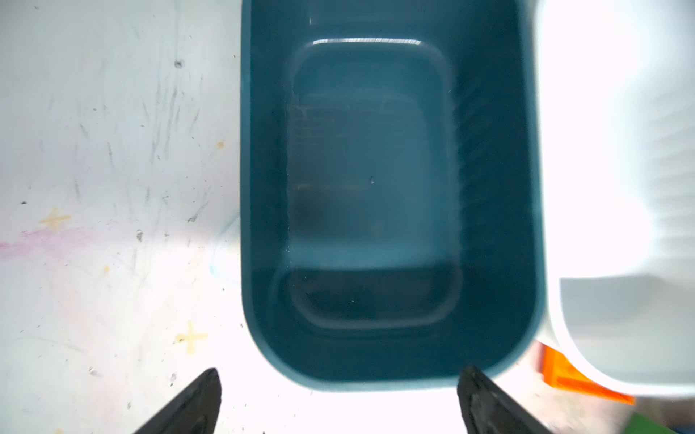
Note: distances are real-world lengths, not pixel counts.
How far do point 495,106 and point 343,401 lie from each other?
0.735 ft

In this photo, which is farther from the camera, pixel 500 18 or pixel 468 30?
pixel 468 30

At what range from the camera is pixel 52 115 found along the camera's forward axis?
0.19 m

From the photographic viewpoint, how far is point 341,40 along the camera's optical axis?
7.68 inches

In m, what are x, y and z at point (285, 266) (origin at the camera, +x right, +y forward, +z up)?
(-0.041, 0.186, -0.023)

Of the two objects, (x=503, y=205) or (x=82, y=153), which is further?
(x=82, y=153)

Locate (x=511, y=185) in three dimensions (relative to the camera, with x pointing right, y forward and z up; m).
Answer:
(0.105, 0.148, 0.027)

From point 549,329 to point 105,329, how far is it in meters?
0.30

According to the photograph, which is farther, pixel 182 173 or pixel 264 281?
pixel 182 173

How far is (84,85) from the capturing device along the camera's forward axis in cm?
19.3

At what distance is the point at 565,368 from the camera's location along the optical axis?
18.7 cm

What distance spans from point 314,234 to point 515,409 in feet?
0.48

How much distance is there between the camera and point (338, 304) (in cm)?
18.8

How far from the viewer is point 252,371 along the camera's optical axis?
0.608 ft

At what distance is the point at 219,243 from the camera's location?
0.19 m

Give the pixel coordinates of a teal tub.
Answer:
[500,225]

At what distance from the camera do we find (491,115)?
0.534 feet

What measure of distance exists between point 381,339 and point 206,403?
0.401 ft
